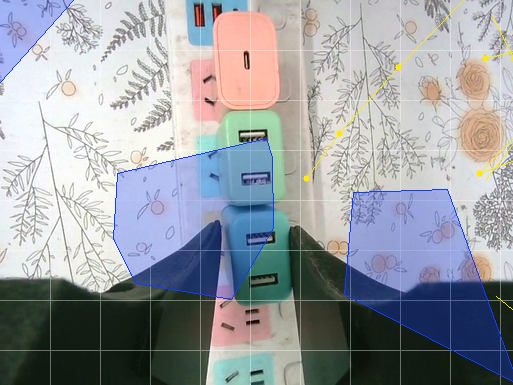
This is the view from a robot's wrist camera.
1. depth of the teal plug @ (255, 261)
13.2 centimeters
